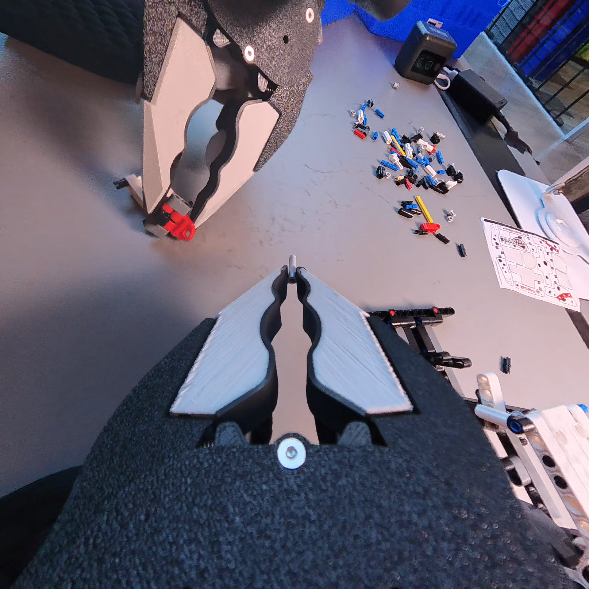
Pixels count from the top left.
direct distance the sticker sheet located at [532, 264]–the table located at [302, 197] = 0.313 m
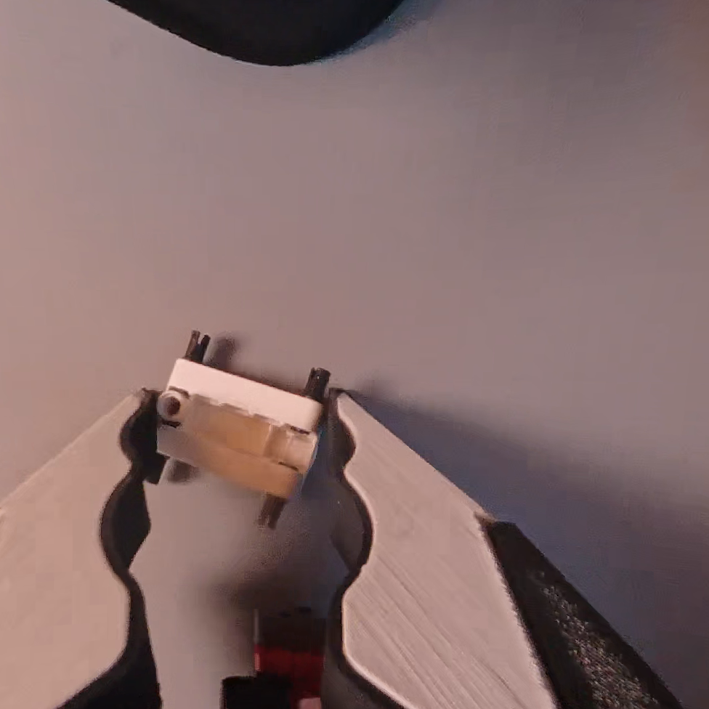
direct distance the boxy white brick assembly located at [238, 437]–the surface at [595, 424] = 0.096 m
